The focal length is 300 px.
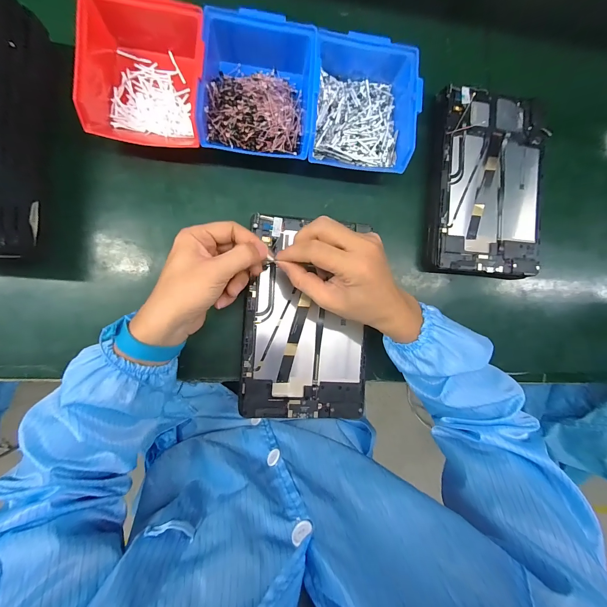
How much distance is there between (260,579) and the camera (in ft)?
0.733

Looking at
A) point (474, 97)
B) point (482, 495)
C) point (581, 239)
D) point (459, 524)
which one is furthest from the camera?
point (581, 239)

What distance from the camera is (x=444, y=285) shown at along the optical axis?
41.6 centimetres

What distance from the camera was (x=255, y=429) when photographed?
1.350ft

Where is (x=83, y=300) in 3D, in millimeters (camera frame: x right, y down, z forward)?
(-255, -3, 346)

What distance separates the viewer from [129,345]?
0.262 metres

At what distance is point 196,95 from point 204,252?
0.173 m

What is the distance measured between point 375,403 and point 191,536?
0.983 meters

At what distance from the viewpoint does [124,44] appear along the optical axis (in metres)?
0.352

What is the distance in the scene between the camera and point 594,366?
570 millimetres

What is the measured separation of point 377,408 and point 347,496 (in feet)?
2.930

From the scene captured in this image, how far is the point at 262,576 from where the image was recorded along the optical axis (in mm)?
225

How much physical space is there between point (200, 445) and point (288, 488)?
15.1 cm

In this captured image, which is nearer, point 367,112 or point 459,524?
point 459,524

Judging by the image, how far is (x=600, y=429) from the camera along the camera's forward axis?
59.0 centimetres

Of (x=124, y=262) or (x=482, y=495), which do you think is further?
(x=124, y=262)

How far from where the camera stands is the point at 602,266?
450 mm

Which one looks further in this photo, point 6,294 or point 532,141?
point 532,141

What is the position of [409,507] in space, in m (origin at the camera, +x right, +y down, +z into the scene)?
(0.099, 0.192, 0.280)

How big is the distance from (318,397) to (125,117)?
1.325 feet

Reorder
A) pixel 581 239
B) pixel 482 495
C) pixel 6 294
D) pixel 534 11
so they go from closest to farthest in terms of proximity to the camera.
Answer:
1. pixel 482 495
2. pixel 6 294
3. pixel 581 239
4. pixel 534 11

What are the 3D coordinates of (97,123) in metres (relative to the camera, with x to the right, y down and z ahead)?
(-0.221, -0.193, 0.319)

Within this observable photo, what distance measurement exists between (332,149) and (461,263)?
223 millimetres
